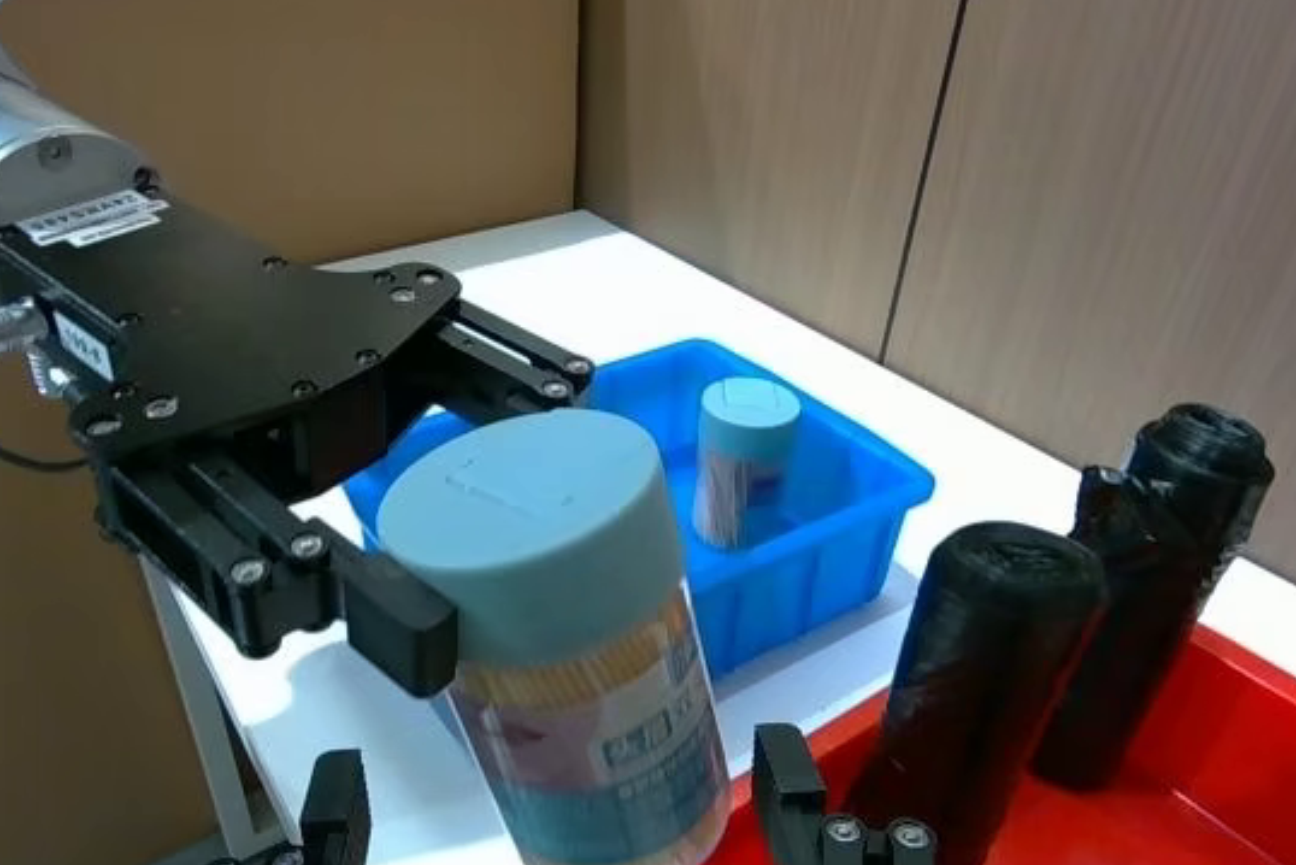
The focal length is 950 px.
The direct distance between the blue box @ x=856, y=521 and the pale-blue lid @ x=538, y=521 works out to 31.1 cm.
The real width of the pale-blue lid @ x=538, y=521 is roughly 4.2 cm.
Looking at the pale-blue lid @ x=538, y=521 and the blue box, what sits nearer the lens is the pale-blue lid.
